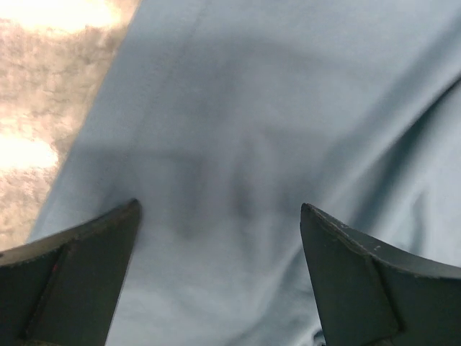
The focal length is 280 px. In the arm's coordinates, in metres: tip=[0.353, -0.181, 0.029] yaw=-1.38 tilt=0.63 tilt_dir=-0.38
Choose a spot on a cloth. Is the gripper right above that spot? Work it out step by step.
Cloth: at (240, 111)
Spot straight below the gripper: (208, 195)
Gap right in the image: about 0.018 m
Gap up in the image: about 0.047 m
Image right, in the arm's axes = (cos(yaw), sin(yaw)) = (cos(-1.38), sin(-1.38)) = (0.190, -0.982)
Image up, in the arm's axes = (-sin(yaw), cos(yaw)) = (0.982, 0.190)
Move = gap right * image right + gap up * image up = 0.018 * (0.190, -0.982) + 0.047 * (0.982, 0.190) = (0.050, -0.009) m
Target = tip + move = (0.353, -0.181) + (0.050, -0.009) = (0.403, -0.190) m
Distance to move = sqrt(0.050^2 + (-0.009)^2) = 0.051 m
Lined up (within 0.02 m)? 0.051 >= 0.02, so no
